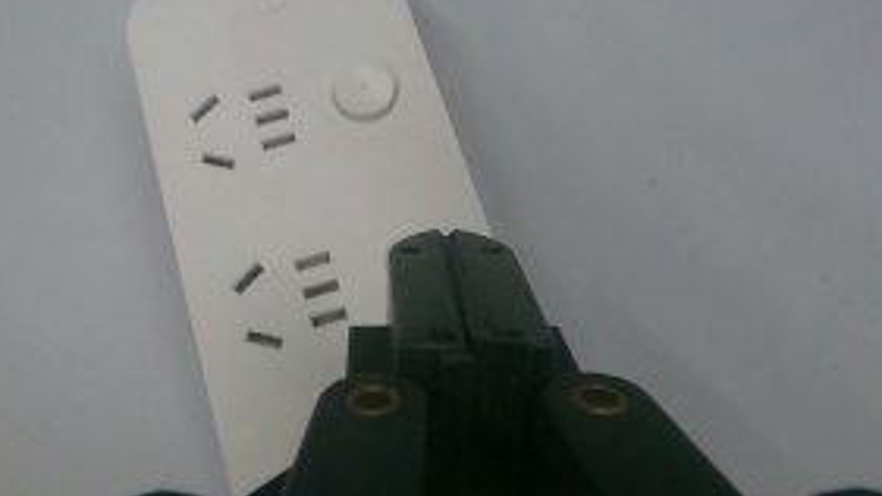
Measured across, the round button at [362, 89] comes to 0.6 in.
